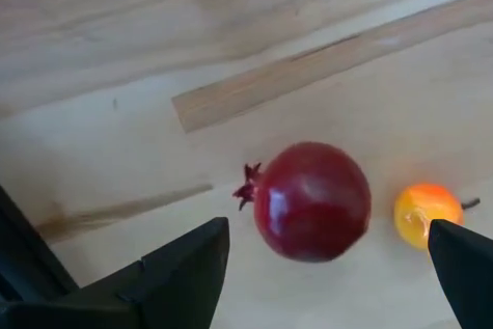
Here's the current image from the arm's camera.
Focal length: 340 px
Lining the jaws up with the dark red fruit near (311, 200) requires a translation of 0.5 cm left and 0.7 cm up.
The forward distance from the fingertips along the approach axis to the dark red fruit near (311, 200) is 1.2 cm.
